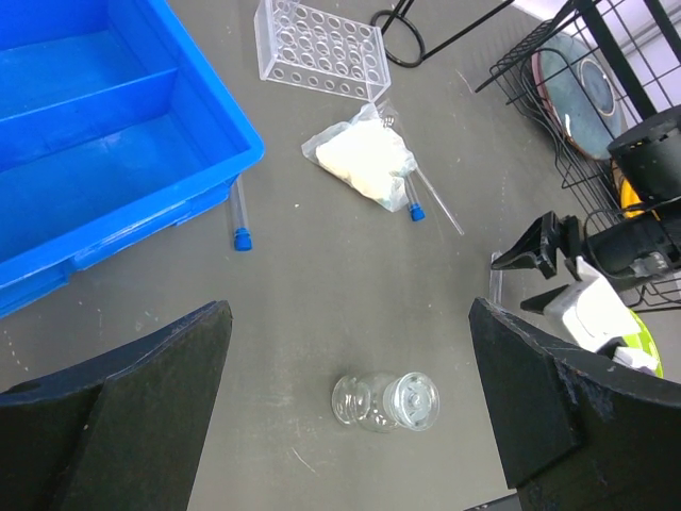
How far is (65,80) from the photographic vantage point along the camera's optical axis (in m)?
0.31

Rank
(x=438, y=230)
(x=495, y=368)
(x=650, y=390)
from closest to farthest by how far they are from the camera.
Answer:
(x=650, y=390) < (x=495, y=368) < (x=438, y=230)

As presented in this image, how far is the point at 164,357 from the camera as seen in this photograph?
3.86 inches

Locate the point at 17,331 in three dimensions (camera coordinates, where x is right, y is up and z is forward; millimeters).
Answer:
(-207, -47, 258)

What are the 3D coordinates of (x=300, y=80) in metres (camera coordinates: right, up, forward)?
(-0.046, 0.178, 0.418)

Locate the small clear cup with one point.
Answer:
(388, 400)

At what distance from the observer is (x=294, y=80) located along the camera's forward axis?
1.365 feet

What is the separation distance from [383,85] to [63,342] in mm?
369

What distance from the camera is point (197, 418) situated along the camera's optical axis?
0.390 feet

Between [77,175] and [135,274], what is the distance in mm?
82

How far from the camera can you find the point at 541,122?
2.047 feet

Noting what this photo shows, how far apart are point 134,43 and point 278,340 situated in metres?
0.26

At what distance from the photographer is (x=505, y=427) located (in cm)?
11.4

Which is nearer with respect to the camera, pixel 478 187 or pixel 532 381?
pixel 532 381

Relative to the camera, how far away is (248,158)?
27.7 centimetres

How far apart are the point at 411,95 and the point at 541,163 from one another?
0.775 feet

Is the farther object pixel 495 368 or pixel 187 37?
pixel 187 37

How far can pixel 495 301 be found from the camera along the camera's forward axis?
475 millimetres
